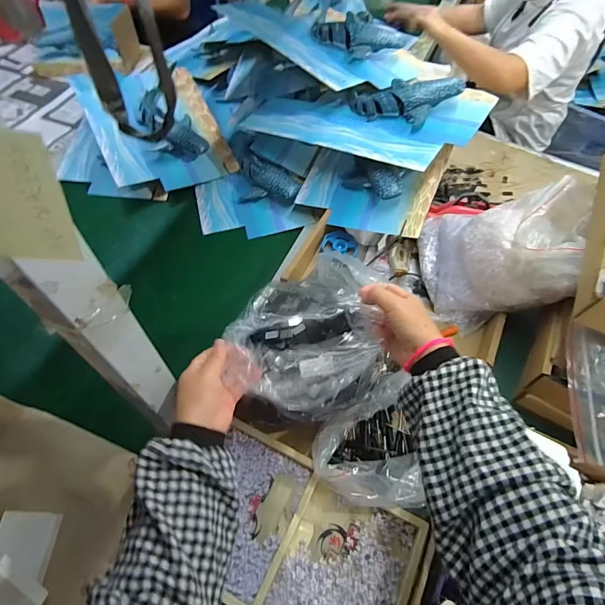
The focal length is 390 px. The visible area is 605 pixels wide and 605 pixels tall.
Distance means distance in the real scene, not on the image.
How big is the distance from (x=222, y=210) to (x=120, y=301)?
0.62 meters

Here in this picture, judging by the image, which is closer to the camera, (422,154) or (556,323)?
(556,323)

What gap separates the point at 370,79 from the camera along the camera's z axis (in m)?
0.82

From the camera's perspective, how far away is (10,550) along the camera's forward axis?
499 millimetres

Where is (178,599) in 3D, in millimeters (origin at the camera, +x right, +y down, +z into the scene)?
(-100, 238, 313)

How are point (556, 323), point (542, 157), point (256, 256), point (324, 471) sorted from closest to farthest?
point (324, 471) < point (556, 323) < point (256, 256) < point (542, 157)

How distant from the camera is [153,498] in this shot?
34.8 centimetres

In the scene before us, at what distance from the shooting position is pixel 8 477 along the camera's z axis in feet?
1.96

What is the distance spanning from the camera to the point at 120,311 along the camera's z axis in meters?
0.30

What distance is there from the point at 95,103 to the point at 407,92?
0.69 m

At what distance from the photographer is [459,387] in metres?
0.36

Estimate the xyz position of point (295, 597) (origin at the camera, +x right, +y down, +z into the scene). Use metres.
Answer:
(-0.009, 0.367, 0.485)

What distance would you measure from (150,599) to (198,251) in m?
0.63

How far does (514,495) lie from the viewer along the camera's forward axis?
0.30 m

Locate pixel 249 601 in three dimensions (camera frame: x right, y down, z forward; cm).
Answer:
(-6.5, 36.7, 47.9)

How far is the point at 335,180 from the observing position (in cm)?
83.6

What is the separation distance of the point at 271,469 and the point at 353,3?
66.73 inches

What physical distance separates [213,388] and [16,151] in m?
0.32

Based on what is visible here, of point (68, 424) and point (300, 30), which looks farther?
point (300, 30)

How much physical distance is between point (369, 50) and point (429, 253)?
0.48 meters

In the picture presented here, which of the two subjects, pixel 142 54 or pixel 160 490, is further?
pixel 142 54

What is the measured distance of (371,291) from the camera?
1.500 feet

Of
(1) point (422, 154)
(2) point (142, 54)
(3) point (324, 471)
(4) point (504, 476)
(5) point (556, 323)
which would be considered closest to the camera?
(4) point (504, 476)
